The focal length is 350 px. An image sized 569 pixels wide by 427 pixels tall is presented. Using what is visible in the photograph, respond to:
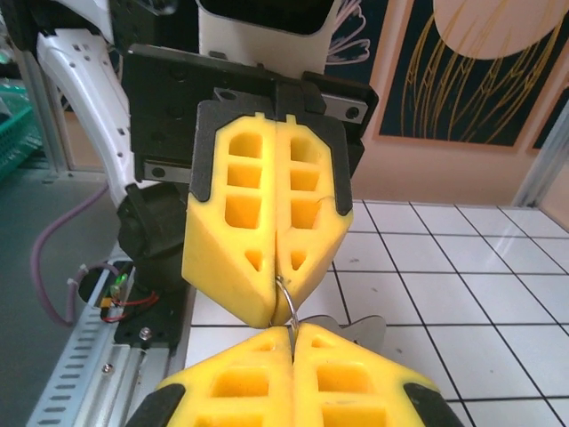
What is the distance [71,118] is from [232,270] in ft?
2.262

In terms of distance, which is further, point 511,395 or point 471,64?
point 471,64

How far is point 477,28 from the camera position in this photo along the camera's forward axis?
2.018ft

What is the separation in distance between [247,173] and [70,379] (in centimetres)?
36.2

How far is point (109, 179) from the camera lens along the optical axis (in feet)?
1.241

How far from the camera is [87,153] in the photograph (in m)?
0.676

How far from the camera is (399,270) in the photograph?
541 millimetres

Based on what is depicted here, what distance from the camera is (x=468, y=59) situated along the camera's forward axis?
0.644 metres

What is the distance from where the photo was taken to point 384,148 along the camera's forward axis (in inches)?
28.63

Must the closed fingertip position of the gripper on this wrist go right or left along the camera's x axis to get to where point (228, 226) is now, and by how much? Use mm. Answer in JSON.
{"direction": "left", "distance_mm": 17}

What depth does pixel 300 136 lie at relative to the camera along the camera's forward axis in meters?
0.118

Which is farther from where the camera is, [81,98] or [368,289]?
[368,289]

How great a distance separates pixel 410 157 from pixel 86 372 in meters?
0.673

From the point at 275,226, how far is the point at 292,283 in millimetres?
17

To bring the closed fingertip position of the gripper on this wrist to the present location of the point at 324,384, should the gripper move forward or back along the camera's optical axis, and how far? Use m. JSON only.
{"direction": "back", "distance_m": 0.021}

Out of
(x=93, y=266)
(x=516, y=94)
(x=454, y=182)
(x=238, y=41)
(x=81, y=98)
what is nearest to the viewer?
(x=238, y=41)

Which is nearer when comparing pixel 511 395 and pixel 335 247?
pixel 335 247

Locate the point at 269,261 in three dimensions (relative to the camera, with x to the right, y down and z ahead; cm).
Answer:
(-0.4, 1.2, 9.5)

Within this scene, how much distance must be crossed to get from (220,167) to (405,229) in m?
0.585

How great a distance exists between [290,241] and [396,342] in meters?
0.387

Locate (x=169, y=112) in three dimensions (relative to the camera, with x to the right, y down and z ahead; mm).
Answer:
(-44, -40, 133)

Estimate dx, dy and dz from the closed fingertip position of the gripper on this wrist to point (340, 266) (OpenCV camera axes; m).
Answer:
(0.083, 0.041, 0.444)

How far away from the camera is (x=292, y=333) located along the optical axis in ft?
0.281

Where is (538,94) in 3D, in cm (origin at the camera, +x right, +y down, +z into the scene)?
(50.7, -24.4, 69.3)

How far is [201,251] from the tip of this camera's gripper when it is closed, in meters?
0.037

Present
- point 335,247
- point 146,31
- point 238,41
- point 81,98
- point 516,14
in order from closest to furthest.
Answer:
point 335,247, point 238,41, point 146,31, point 81,98, point 516,14

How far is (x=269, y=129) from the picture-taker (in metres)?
0.116
